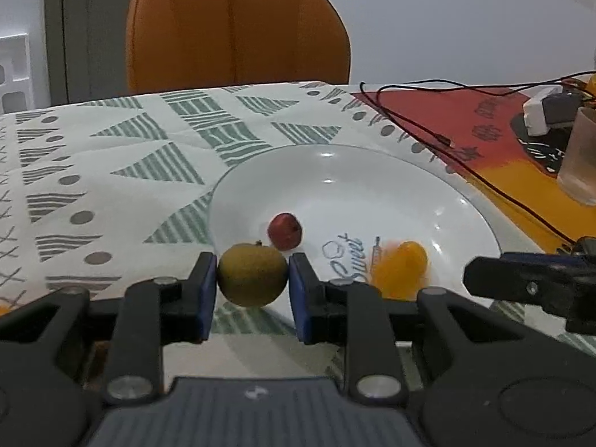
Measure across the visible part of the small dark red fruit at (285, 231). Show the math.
Physical size ≈ 2.3 cm
Endpoints: (269, 240), (300, 224)
Size in pixels = √((300 − 269)² + (240 − 224)²) = 35 px
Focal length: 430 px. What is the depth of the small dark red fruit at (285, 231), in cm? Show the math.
Depth = focal length × physical size ÷ size in pixels = 430 × 2.3 ÷ 35 = 28.3 cm
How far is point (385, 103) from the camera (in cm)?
57.5
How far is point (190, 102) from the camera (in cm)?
49.3
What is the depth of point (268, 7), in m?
0.802
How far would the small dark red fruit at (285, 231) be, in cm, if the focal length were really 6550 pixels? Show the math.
Depth = focal length × physical size ÷ size in pixels = 6550 × 2.3 ÷ 35 = 430.4 cm
